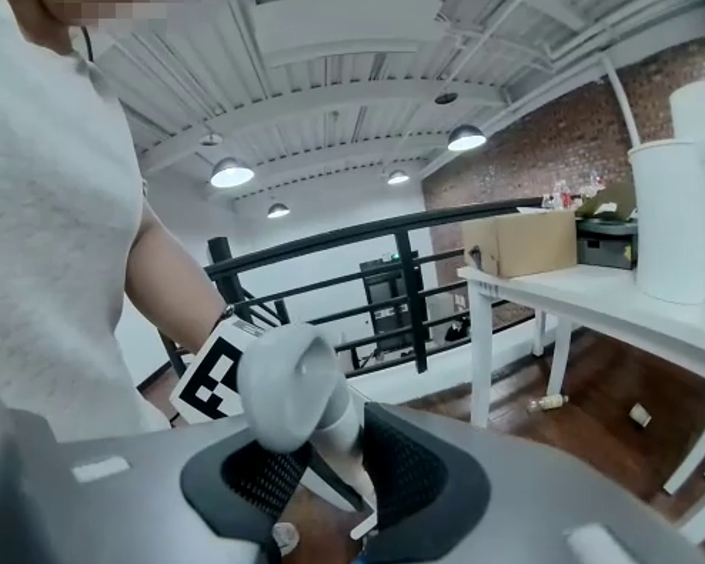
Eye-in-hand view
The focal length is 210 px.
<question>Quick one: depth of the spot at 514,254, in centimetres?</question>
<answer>The camera is 43.3 centimetres from the spot at 514,254.</answer>
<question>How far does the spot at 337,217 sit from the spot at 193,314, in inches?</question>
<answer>They're about 236.7 inches apart.</answer>
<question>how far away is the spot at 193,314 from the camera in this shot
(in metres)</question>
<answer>It's 0.209 metres away.</answer>
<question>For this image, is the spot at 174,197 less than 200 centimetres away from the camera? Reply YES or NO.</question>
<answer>NO</answer>
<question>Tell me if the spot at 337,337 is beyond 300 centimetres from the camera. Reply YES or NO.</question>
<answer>YES</answer>
